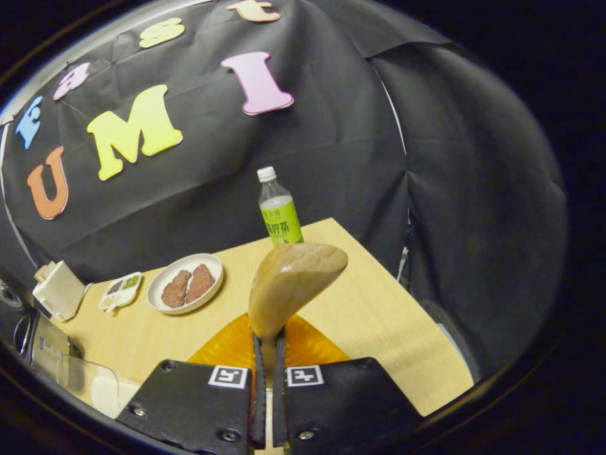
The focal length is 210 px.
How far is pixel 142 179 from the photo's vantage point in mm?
492

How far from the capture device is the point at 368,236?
30.41 inches

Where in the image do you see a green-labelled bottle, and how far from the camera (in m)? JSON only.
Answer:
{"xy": [278, 212], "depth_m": 0.331}

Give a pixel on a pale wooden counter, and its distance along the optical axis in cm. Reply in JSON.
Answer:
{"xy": [365, 316], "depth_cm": 24.9}

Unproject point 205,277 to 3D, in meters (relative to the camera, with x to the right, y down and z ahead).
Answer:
(-0.208, 0.125, 0.389)

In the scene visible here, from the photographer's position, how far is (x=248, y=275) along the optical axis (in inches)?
15.64

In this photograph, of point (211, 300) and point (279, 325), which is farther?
point (211, 300)

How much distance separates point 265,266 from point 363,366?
6.8cm

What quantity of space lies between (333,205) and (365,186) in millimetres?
142

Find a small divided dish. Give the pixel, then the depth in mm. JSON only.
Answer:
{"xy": [120, 292], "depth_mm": 359}

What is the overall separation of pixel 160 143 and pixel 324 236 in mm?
600

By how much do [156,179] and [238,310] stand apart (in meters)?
0.539

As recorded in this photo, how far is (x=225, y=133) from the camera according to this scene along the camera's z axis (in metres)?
0.528

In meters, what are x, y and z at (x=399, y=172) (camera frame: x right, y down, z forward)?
(0.382, -0.236, 0.691)

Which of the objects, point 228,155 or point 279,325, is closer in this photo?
point 279,325

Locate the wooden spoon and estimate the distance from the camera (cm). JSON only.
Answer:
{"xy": [289, 284], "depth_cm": 8.1}

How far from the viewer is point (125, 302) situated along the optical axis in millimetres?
326

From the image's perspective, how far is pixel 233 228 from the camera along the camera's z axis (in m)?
0.650

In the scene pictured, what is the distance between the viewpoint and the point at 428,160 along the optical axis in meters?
0.584

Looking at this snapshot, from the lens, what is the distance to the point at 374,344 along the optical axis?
0.202 meters

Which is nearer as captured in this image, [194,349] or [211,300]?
[194,349]
